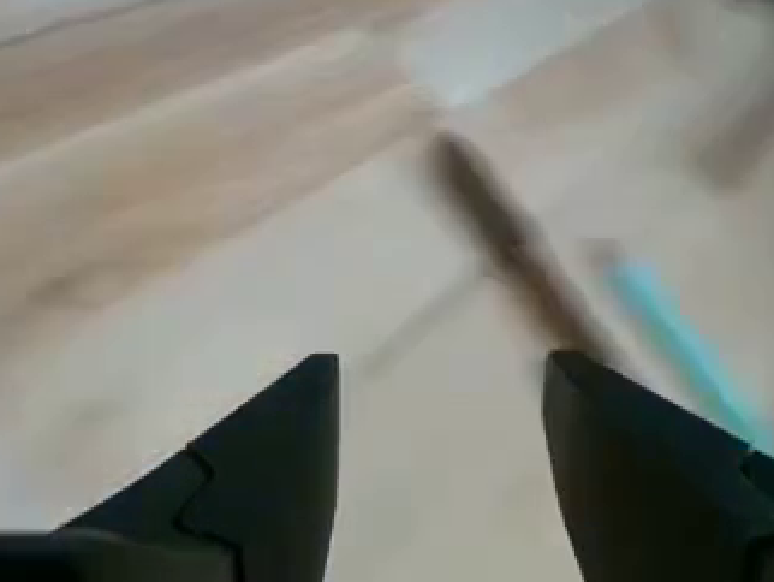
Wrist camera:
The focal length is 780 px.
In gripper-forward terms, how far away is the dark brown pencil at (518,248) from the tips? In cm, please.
Still 12.0 centimetres.
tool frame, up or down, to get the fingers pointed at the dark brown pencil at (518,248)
The gripper should go down.
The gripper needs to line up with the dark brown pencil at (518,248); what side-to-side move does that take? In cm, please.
My estimate is 3.1 centimetres to the right.
